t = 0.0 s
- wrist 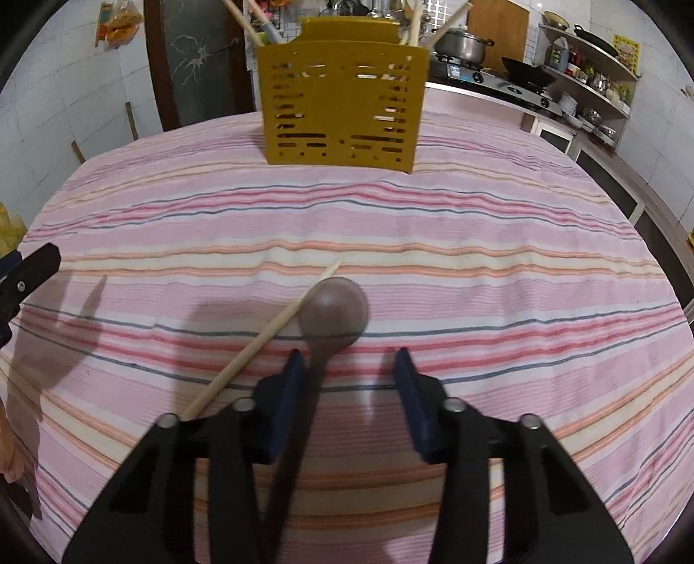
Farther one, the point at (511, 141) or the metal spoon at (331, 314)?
Between the point at (511, 141) and the metal spoon at (331, 314), the one lying at greater depth is the point at (511, 141).
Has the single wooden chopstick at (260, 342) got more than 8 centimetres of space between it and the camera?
yes
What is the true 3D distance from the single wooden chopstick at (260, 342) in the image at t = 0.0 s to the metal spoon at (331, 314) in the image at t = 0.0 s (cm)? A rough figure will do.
The straight-line distance between the single wooden chopstick at (260, 342) in the image at t = 0.0 s and the metal spoon at (331, 314) in the image at t = 0.0 s is 4 centimetres.
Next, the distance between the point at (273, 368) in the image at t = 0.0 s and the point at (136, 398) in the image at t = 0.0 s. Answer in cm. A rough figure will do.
Going straight from the point at (273, 368) in the image at t = 0.0 s to the point at (136, 398) in the image at t = 0.0 s covers 9 centimetres.
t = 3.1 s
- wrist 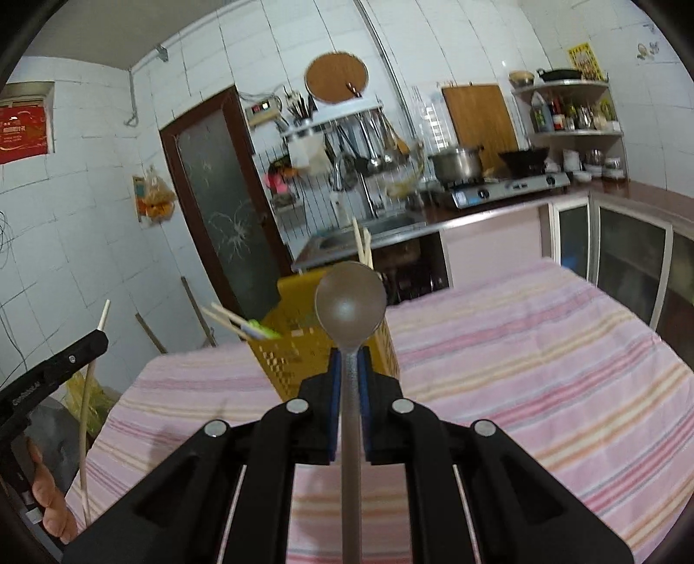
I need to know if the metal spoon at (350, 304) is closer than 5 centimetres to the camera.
no
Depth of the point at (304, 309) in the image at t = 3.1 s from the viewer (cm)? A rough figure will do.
The distance between the lens and the point at (304, 309) in the image at t = 3.1 s is 35 centimetres.
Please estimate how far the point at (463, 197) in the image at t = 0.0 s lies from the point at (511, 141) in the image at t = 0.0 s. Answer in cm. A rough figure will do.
The distance from the point at (463, 197) in the image at t = 0.0 s to the point at (511, 141) in the image at t = 0.0 s is 26 centimetres.
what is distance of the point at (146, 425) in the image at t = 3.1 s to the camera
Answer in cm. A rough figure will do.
From the lens, the point at (146, 425) in the image at t = 3.1 s is about 35 centimetres away.
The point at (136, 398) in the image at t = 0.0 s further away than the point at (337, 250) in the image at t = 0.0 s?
no
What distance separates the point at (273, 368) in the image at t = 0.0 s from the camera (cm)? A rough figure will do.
Along the camera's viewing axis, the point at (273, 368) in the image at t = 0.0 s is 12 centimetres out.
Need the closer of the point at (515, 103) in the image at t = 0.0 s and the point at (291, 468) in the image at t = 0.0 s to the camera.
From the camera's viewpoint, the closer of the point at (515, 103) in the image at t = 0.0 s and the point at (291, 468) in the image at t = 0.0 s is the point at (291, 468) in the image at t = 0.0 s.
